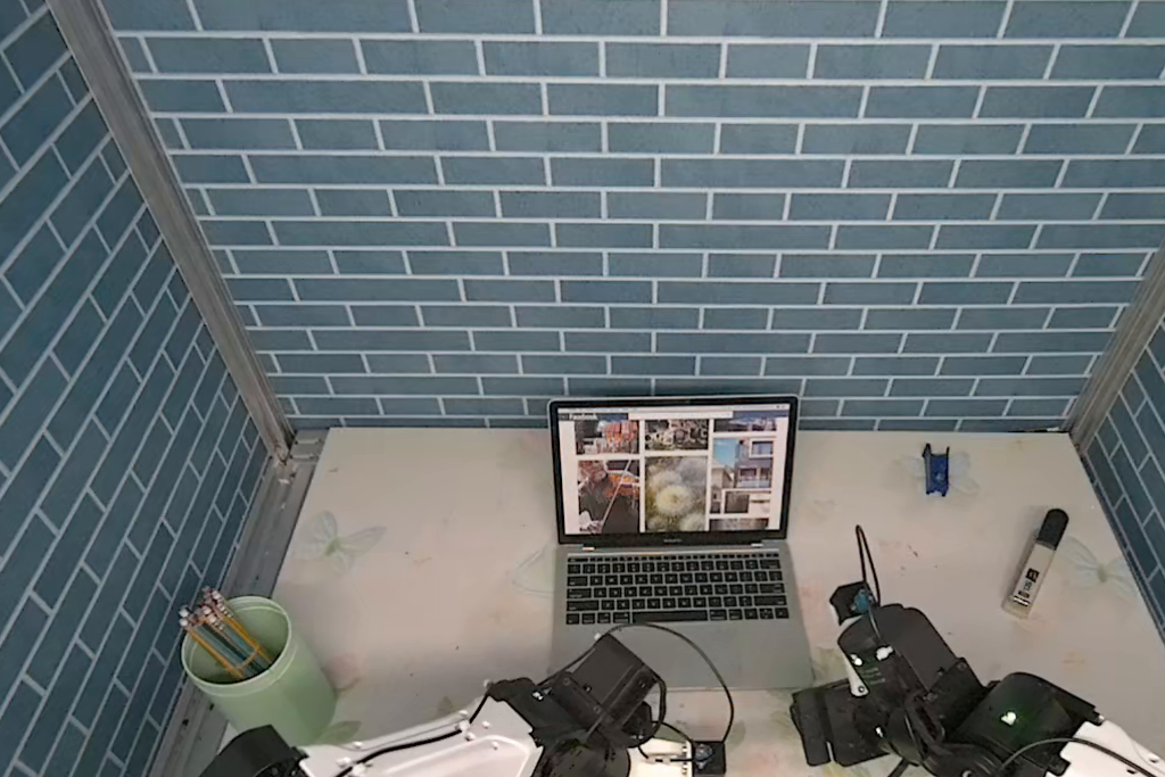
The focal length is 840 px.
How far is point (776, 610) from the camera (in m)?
1.032
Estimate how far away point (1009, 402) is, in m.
1.240
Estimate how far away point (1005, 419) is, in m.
1.259
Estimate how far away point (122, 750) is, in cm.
89.0
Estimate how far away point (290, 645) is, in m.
0.834
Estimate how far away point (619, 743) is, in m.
0.750
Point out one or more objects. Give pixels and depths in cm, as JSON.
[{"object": "blue binder clip", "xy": [936, 460], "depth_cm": 118.1}]
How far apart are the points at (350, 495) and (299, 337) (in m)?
0.223
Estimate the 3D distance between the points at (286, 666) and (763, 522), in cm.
58.6
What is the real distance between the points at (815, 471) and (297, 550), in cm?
71.2
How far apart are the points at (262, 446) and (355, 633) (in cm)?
40.5
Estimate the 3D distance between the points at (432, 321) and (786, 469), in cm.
50.7
